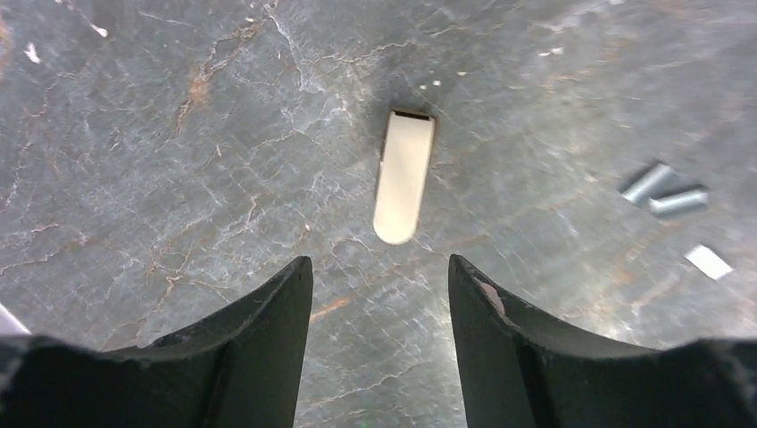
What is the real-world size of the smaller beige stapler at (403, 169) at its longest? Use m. around 0.065 meters
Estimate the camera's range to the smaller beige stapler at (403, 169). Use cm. around 19.0 centimeters
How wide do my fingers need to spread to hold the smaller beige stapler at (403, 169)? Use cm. around 2.2 centimeters
